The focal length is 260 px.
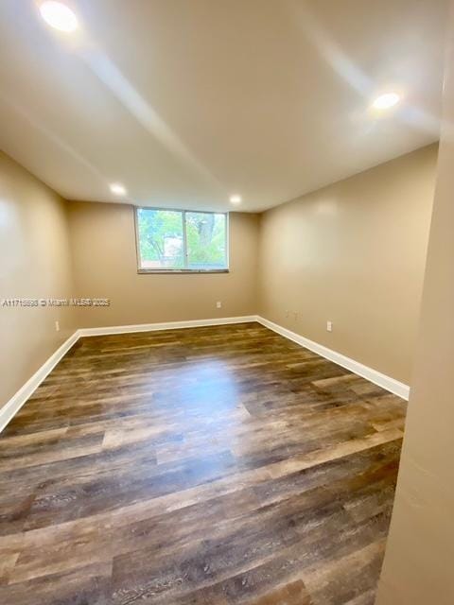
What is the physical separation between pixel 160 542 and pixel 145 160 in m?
2.79

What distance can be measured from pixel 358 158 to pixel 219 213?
2795 mm

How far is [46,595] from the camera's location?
1009 millimetres

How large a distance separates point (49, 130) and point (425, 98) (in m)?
2.49

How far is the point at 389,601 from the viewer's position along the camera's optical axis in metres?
0.78

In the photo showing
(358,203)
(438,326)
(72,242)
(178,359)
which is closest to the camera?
(438,326)

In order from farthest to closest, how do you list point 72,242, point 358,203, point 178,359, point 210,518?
point 72,242 > point 178,359 > point 358,203 > point 210,518

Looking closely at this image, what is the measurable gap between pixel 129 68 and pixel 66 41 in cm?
27

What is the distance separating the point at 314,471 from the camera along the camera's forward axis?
5.26 ft

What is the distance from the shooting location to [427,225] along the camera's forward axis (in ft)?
7.15

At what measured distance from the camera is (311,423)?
2061 mm

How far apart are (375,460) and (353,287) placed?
1.82 meters

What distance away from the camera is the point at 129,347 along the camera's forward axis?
3.77 metres

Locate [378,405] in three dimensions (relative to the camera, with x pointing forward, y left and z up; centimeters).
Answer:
(232, -137, -93)

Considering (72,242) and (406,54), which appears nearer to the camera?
(406,54)

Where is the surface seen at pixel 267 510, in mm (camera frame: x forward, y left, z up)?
(1351, -211, -1096)

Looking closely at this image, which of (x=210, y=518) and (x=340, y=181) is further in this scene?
(x=340, y=181)

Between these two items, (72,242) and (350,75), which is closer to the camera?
(350,75)

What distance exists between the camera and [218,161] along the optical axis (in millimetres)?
2438

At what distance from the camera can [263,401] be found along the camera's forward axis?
2.37 meters

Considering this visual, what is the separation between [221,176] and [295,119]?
124cm

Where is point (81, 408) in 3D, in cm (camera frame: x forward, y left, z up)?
(226, 128, -94)

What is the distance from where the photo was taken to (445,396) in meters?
0.58
